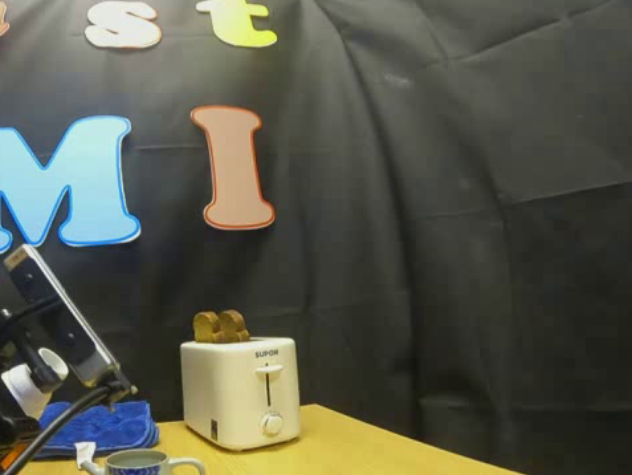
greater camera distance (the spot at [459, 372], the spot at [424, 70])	The spot at [424, 70]
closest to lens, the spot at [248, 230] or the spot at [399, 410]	The spot at [399, 410]
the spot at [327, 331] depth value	829 mm
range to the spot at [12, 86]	716 mm
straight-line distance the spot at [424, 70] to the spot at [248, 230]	563 mm
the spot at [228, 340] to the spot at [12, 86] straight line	785 mm
